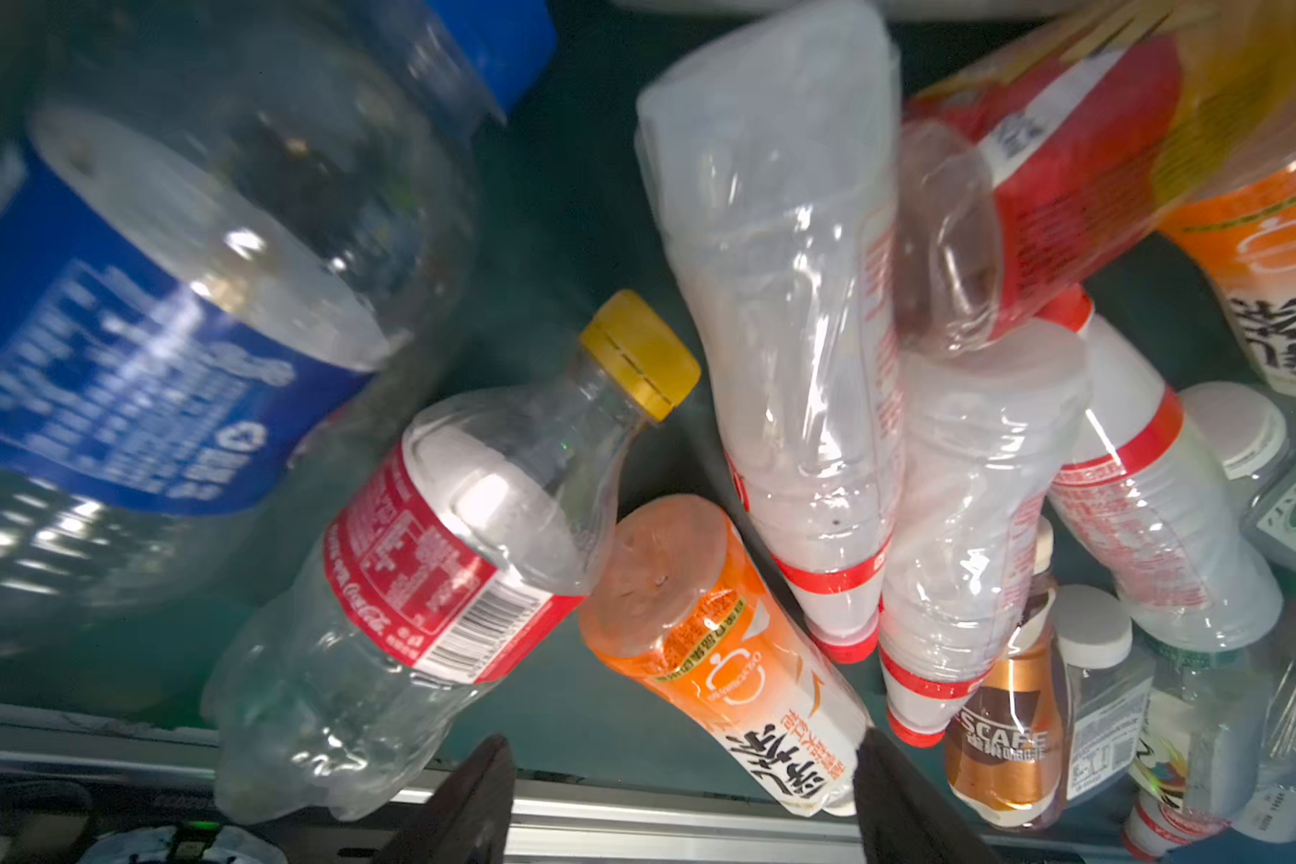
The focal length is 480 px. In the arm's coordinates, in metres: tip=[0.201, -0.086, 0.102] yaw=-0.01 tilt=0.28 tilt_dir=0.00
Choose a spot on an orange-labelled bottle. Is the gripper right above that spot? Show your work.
Orange-labelled bottle: at (684, 622)
Going straight down, the gripper lands at: (620, 555)
Error right in the image ~ 0.013 m
Error up in the image ~ -0.007 m
Image right, in the arm's axes = (cos(yaw), sin(yaw)) = (cos(-0.01), sin(-0.01)) = (1.000, -0.010)
Image up, in the arm's axes = (-sin(yaw), cos(yaw)) = (0.010, 1.000)
Move = error right * image right + error up * image up = 0.013 * (1.000, -0.010) + (-0.007) * (0.010, 1.000) = (0.013, -0.007) m
Target = tip + move = (0.201, -0.086) + (0.013, -0.007) = (0.214, -0.093) m
Length of the move = sqrt(0.013**2 + (-0.007)**2) = 0.015 m
Lined up (within 0.02 m)? 0.015 < 0.02, so yes
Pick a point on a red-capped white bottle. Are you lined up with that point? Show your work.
Red-capped white bottle: at (1140, 490)
Going straight down, the gripper lands at: (620, 555)
Error right in the image ~ 0.184 m
Error up in the image ~ 0.006 m
Image right, in the arm's axes = (cos(yaw), sin(yaw)) = (cos(-0.01), sin(-0.01)) = (1.000, -0.010)
Image up, in the arm's axes = (-sin(yaw), cos(yaw)) = (0.010, 1.000)
Move = error right * image right + error up * image up = 0.184 * (1.000, -0.010) + 0.006 * (0.010, 1.000) = (0.184, 0.004) m
Target = tip + move = (0.201, -0.086) + (0.184, 0.004) = (0.385, -0.082) m
Length of the move = sqrt(0.184**2 + 0.004**2) = 0.184 m
Lined up (within 0.02 m)? 0.184 >= 0.02, so no
